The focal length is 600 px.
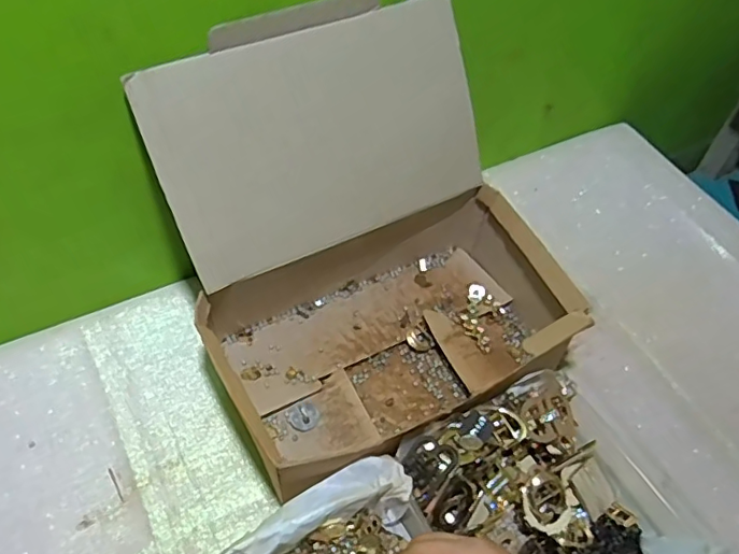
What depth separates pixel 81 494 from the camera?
53.0cm

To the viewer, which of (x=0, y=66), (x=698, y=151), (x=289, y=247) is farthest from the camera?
(x=698, y=151)

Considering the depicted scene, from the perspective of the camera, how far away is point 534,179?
81.0 cm

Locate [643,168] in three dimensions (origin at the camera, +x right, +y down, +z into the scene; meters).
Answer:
(0.364, -0.143, 0.813)

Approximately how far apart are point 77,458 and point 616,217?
673 mm

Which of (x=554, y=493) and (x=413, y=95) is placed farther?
(x=413, y=95)

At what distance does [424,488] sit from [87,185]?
398 millimetres

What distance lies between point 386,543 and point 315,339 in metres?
0.228

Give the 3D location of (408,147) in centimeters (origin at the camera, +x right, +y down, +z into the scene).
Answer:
(3.9, -12.9, 61.7)

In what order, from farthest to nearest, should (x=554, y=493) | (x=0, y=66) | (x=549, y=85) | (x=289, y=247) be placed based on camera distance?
(x=549, y=85), (x=289, y=247), (x=554, y=493), (x=0, y=66)

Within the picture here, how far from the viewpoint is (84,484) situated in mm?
536

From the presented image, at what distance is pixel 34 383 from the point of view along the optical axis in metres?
0.594

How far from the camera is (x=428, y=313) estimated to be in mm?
650

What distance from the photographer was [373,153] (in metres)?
0.610

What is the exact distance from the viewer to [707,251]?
28.50 inches

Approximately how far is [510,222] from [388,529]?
32.5cm

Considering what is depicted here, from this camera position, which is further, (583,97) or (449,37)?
(583,97)

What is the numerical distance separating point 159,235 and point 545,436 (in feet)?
1.397

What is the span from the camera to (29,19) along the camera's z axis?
446mm

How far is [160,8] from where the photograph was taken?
0.490 metres

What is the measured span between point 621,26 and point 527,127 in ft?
0.498

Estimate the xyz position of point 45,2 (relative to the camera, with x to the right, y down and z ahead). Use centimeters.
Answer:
(-23.4, -19.7, 44.7)
